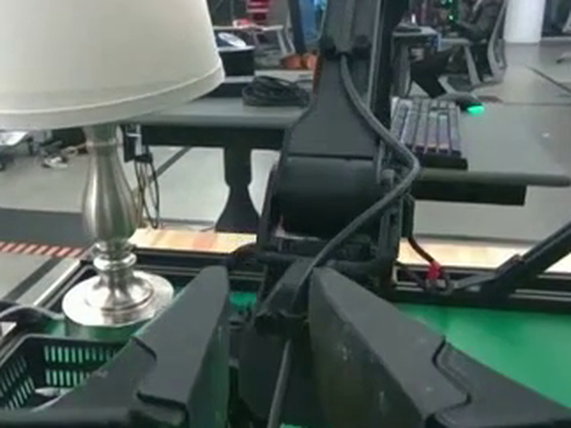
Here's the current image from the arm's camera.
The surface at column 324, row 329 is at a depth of 9.4 centimetres.
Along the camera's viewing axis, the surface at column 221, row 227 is 290.1 centimetres out.
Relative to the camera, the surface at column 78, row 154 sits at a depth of 428.6 centimetres.
